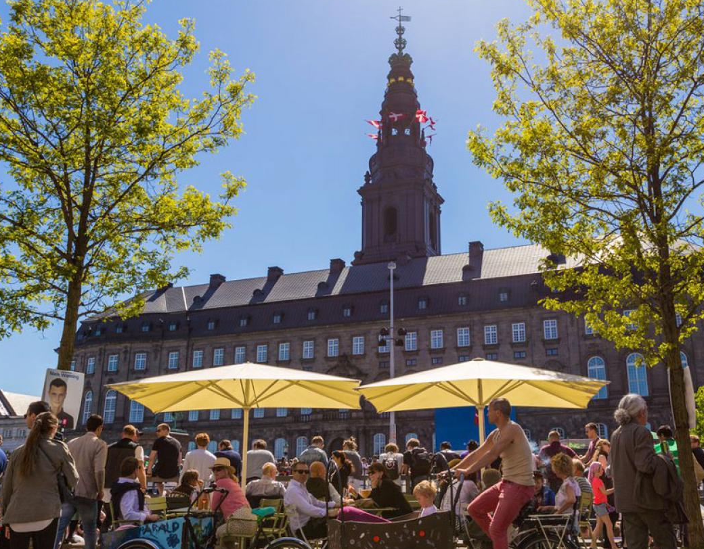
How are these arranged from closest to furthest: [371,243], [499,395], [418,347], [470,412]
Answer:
[499,395], [470,412], [418,347], [371,243]

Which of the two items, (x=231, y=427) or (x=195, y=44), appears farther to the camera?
(x=231, y=427)

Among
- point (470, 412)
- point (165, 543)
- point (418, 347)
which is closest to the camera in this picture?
point (165, 543)

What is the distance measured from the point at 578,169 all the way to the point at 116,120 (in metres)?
8.50

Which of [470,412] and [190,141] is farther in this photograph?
[470,412]

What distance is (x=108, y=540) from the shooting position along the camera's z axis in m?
7.76

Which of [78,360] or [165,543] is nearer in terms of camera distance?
[165,543]

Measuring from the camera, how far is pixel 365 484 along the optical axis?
2539 cm

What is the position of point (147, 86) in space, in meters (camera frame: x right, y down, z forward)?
(-3.97, -3.65, 14.04)

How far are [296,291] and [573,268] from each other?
57.9 metres

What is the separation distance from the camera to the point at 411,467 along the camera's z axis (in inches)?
581

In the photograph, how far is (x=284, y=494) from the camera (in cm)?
931

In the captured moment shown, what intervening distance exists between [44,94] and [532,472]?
10860 mm

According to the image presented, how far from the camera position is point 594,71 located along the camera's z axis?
489 inches

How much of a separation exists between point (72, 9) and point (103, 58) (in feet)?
4.05

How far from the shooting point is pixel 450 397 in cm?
1325

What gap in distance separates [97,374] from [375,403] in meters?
62.8

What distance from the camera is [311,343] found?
6388cm

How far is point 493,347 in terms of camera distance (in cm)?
5573

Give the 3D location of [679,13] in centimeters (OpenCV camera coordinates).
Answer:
(545, -436, 1169)

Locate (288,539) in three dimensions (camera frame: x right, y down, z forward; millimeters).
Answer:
(-714, 2975, 7916)

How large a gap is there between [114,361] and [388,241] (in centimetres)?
2939

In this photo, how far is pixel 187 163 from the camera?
47.7 ft
